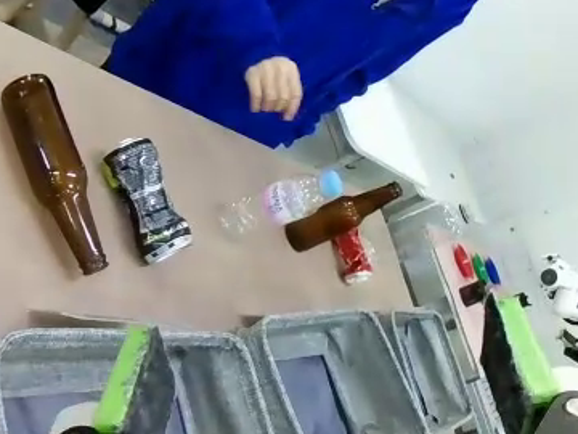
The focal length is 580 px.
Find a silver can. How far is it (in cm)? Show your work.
Location: (148, 200)
Endpoints: (123, 144), (172, 254)
Size in pixels = √((172 − 123)² + (254 − 144)²) = 120 px
True size ≈ 12.6 cm
Distance from the camera = focal length × true size / size in pixels = 580 × 12.6 / 120 = 60.9 cm
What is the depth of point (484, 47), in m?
2.618
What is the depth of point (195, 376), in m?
0.558
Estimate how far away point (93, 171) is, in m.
0.601
